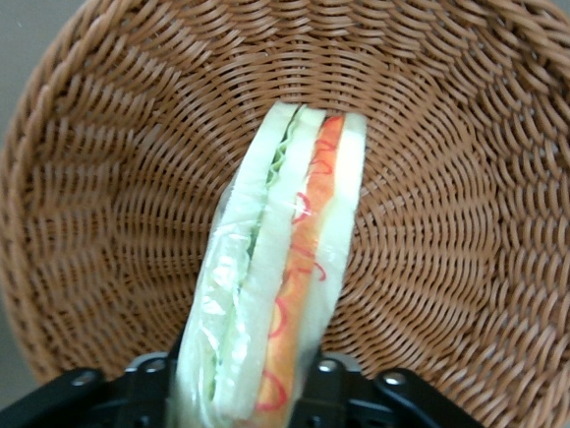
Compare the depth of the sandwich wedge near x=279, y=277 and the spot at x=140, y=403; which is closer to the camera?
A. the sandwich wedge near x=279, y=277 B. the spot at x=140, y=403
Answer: B. the spot at x=140, y=403
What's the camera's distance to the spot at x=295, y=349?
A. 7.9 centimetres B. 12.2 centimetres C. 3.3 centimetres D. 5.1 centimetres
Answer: B. 12.2 centimetres
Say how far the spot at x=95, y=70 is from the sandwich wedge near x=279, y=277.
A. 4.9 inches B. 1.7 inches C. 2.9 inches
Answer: A. 4.9 inches
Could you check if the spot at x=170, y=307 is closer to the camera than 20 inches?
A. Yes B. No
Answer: A. Yes
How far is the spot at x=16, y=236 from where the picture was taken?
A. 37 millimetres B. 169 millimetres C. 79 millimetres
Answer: B. 169 millimetres
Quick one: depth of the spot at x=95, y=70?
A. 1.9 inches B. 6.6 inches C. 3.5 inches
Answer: B. 6.6 inches
